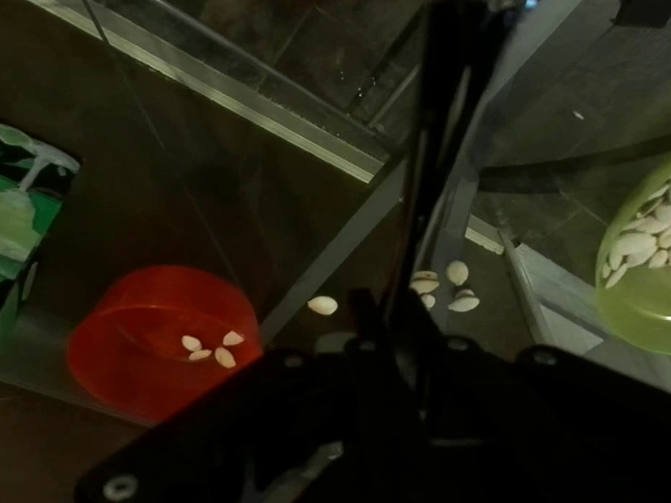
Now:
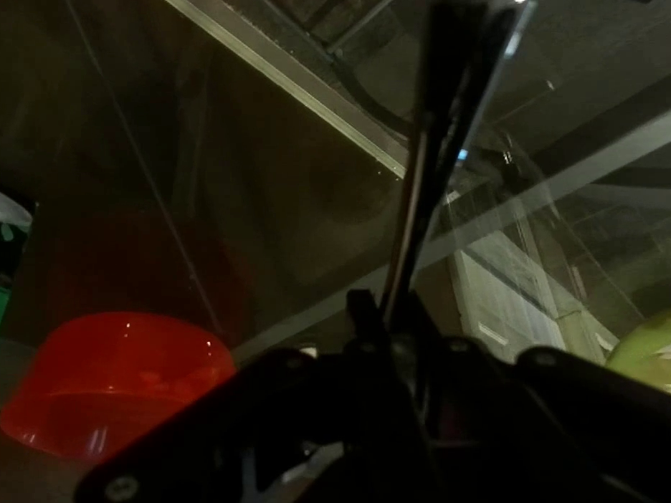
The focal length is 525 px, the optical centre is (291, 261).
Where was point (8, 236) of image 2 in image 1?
[62, 173]
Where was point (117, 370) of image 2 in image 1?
[150, 293]
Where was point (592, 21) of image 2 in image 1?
out of view
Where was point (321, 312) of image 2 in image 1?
[325, 262]
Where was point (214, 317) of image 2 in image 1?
[237, 277]
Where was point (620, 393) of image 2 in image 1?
on the gripper
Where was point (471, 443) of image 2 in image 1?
on the gripper
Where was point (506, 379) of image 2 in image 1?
on the gripper
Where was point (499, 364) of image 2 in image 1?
on the gripper
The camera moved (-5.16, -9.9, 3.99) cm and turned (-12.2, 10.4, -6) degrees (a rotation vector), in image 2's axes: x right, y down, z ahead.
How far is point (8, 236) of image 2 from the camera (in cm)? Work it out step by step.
Same point in image 1: (62, 173)
Lens distortion: small
Corrected for the turn = (62, 173) rotated by (12.2, -10.4, 6) degrees = (-66, 1)
Shift in y = 1 - 236 = -235 px
Pixels from centre = 1 - 261 = -260 px
Depth = (focal length * move down - pixels from centre * move ahead) / shift = (525 * (-9.9) - (-260) * 3.99) / (-235) = (-5197.5 - (-1037.4)) / (-235) = -4160.1 / (-235) = 17.7 cm
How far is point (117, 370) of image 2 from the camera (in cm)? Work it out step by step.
Same point in image 1: (150, 293)
Lens distortion: small
Corrected for the turn = (150, 293) rotated by (12.2, -10.4, 6) degrees = (42, 157)
Shift in y = 157 - 370 = -213 px
Pixels from centre = 157 - 261 = -104 px
Depth = (focal length * move down - pixels from centre * move ahead) / shift = (525 * (-9.9) - (-104) * 3.99) / (-213) = (-5197.5 - (-414.96)) / (-213) = -4782.54 / (-213) = 22.5 cm
